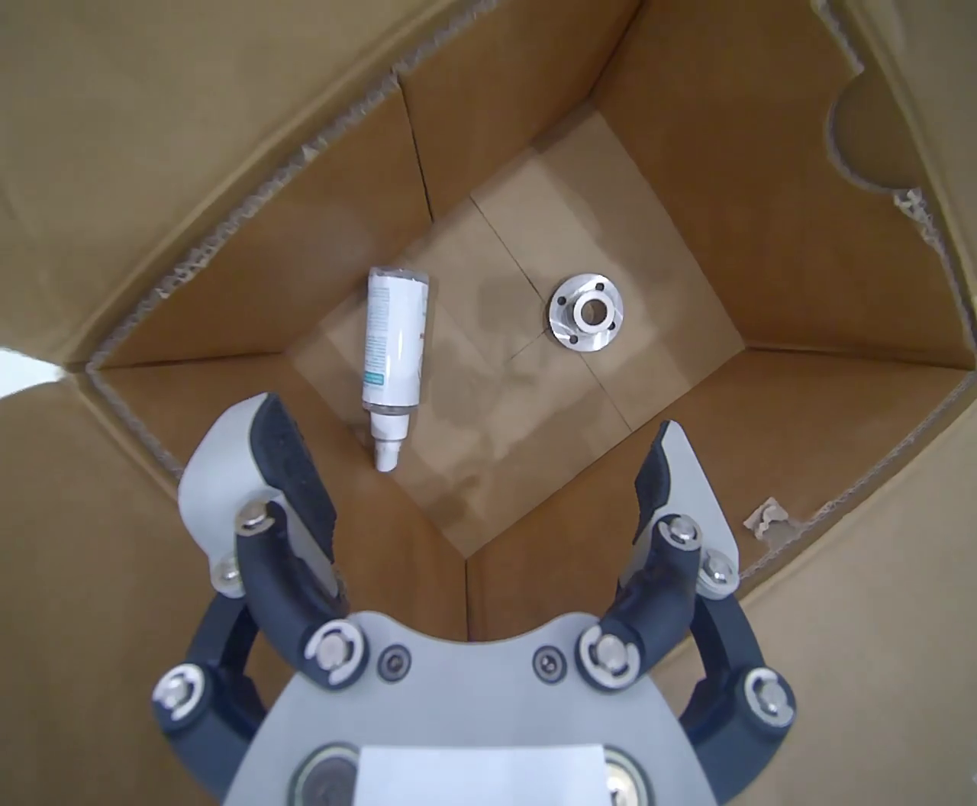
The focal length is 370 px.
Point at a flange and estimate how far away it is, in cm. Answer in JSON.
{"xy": [587, 313], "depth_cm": 27.2}
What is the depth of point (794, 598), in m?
0.13
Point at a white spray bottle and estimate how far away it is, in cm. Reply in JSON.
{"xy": [393, 347], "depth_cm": 23.5}
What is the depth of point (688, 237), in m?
0.26
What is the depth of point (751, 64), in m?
0.15
